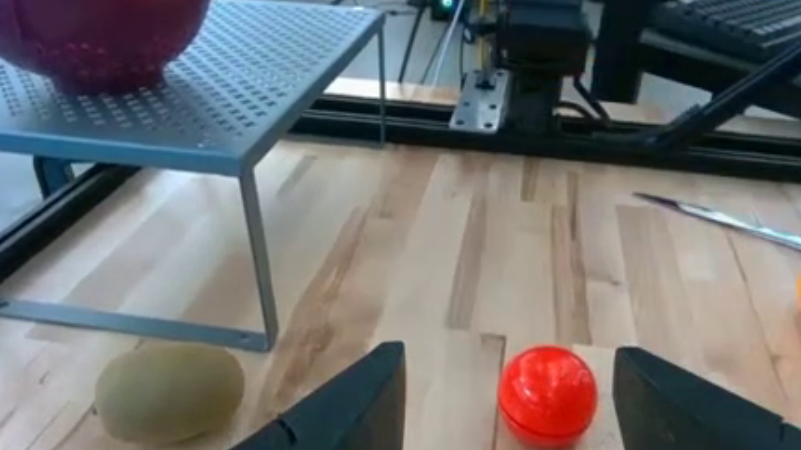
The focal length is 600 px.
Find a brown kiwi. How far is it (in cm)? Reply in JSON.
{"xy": [168, 385], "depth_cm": 29.9}
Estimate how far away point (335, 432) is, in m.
0.071
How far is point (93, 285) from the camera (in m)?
0.427
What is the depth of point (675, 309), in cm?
43.5
